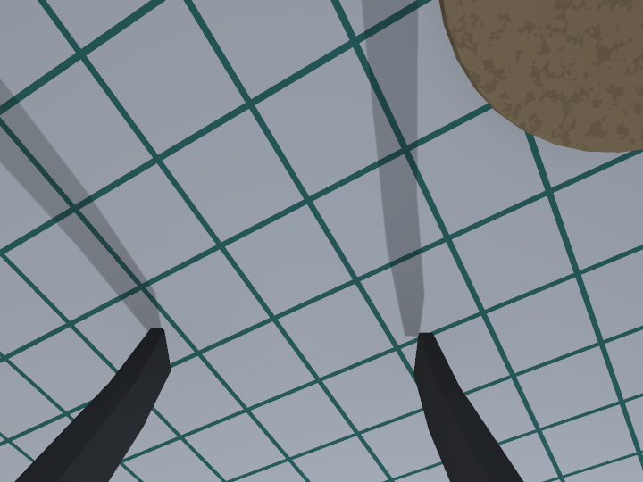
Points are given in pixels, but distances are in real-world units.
(1) Give me the direct distance from pixel (470, 86) to pixel (384, 267). No need to be exact.
Solution: Approximately 2 inches.
(2) Which is closest to the camera between pixel (288, 199) and pixel (461, 456)?
Solution: Pixel (461, 456).
(3) Which is closer: pixel (463, 170), pixel (538, 475)?
Solution: Pixel (463, 170).
(4) In this picture, how far from the camera is pixel (470, 86)? No need to be exact.
Solution: Approximately 4 inches.
(5) Give me the direct distance from pixel (461, 456) to pixel (538, 475). No need to be exact.
Solution: Approximately 4 inches.
